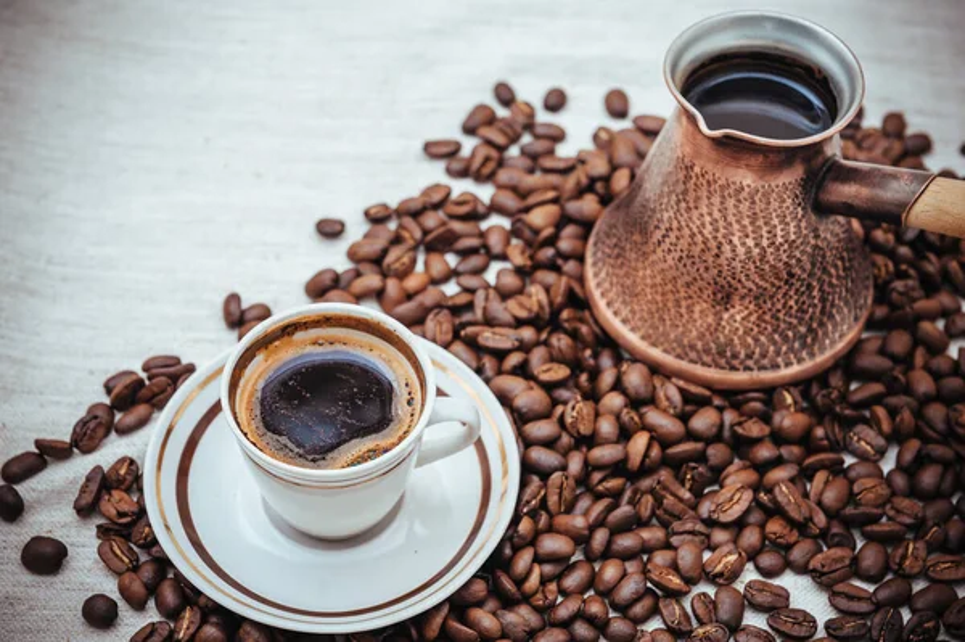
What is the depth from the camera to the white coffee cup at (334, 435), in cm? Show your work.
Edges: (254, 326), (400, 501)
Real size parallel to the image plane ≈ 6.2 cm
Size in the image = √((400 − 254)² + (501 − 326)²) = 228 px
Focal length ≈ 1660 px
Distance = focal length × real size / size in the image = 1660 × 6.2 / 228 = 45.1 cm
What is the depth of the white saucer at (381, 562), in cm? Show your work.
Edges: (142, 487), (519, 487)
Real size parallel to the image plane ≈ 10.6 cm
Size in the image = 519 − 142 = 377 px
Distance = focal length × real size / size in the image = 1660 × 10.6 / 377 = 46.7 cm
